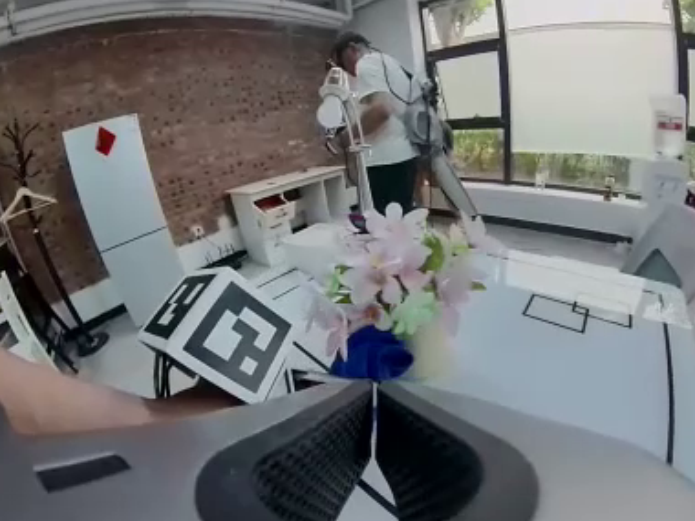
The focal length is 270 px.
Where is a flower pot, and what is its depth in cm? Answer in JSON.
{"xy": [430, 348], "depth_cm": 30.4}
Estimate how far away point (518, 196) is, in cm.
263.6
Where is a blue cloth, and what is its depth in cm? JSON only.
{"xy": [377, 355], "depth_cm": 26.0}
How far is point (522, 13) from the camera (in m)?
2.084
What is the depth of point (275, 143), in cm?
292.6
